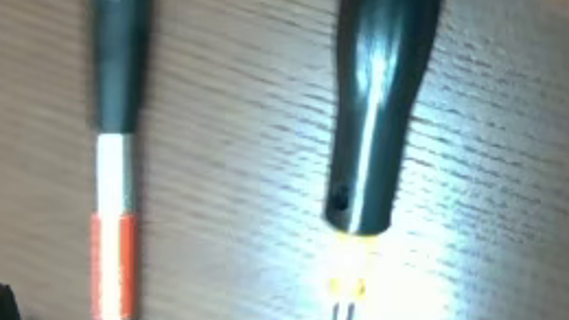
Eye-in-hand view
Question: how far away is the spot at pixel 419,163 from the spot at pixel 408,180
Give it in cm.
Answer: Approx. 0.6 centimeters

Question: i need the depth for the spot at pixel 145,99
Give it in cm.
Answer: Approx. 20.2 centimeters

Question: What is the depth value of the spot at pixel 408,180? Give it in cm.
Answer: Approx. 19.2 centimeters

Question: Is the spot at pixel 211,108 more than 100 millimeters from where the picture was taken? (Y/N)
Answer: Y

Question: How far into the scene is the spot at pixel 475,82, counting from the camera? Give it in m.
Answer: Approx. 0.176 meters

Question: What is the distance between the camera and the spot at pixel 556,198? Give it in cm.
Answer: Approx. 18.3 centimeters

